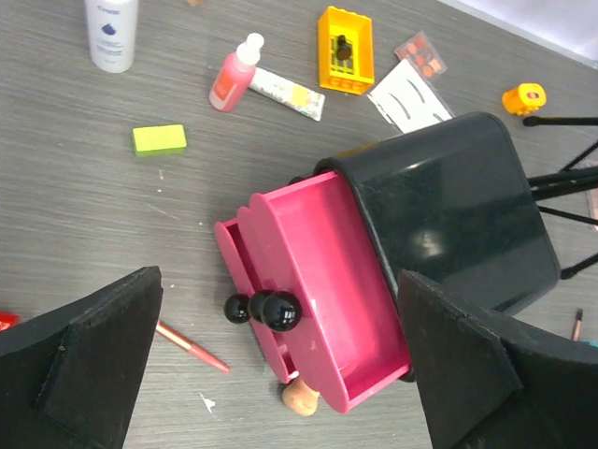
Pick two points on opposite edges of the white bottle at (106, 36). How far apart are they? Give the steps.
Real size ≈ 4.3 cm
Endpoints: (88, 36), (135, 36)
Size in the image = 135 - 88 = 47 px
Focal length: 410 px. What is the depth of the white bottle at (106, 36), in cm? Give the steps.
Depth = focal length × real size / size in the image = 410 × 4.3 / 47 = 37.5 cm
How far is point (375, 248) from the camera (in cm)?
30.6
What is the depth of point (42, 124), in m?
0.397
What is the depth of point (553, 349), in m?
0.072
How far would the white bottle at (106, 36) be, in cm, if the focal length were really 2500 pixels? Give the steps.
Depth = focal length × real size / size in the image = 2500 × 4.3 / 47 = 228.7 cm
